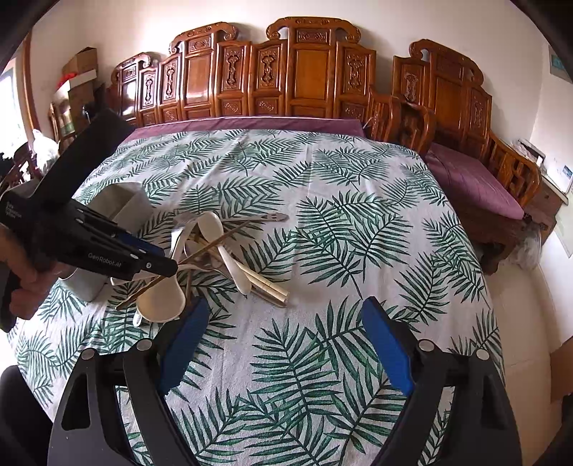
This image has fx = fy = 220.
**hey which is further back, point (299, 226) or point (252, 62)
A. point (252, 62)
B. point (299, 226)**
A.

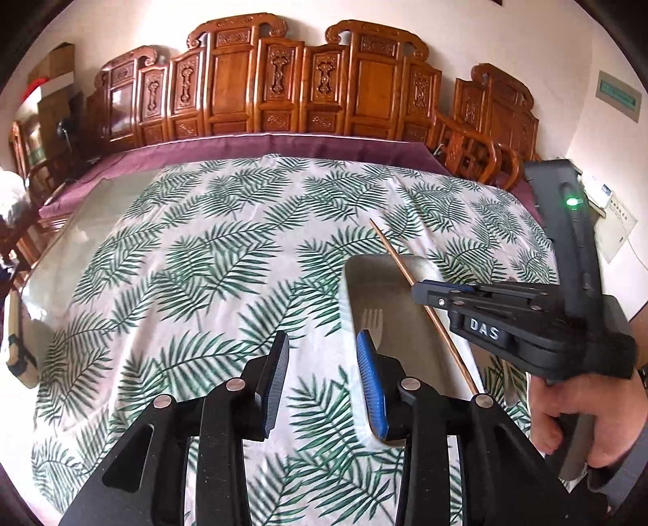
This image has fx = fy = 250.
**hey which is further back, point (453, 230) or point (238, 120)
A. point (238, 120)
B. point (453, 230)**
A.

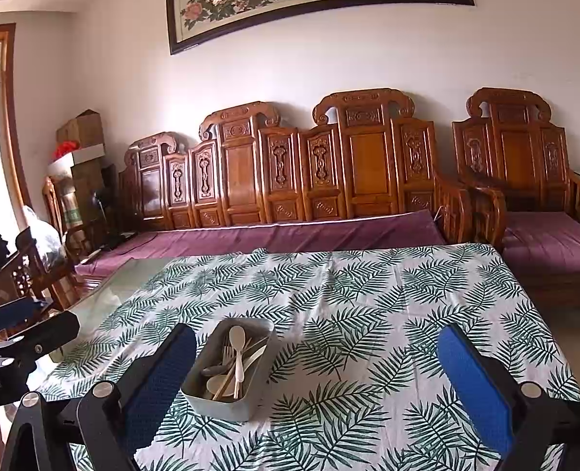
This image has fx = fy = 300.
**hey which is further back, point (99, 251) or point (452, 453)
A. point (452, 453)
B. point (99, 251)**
B.

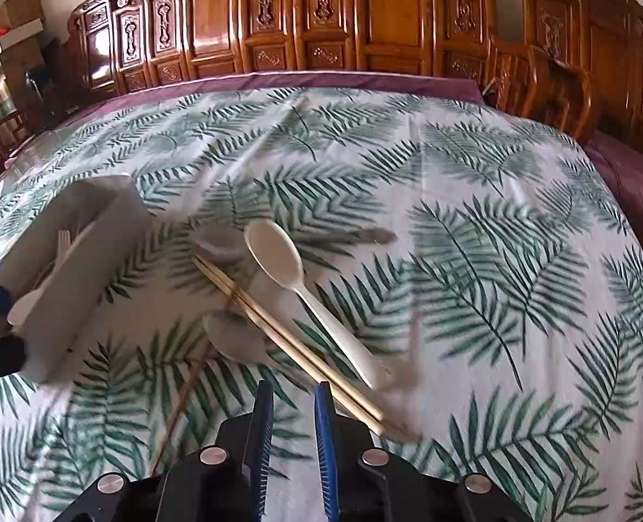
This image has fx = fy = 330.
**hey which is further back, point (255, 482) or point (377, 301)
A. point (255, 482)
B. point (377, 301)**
B.

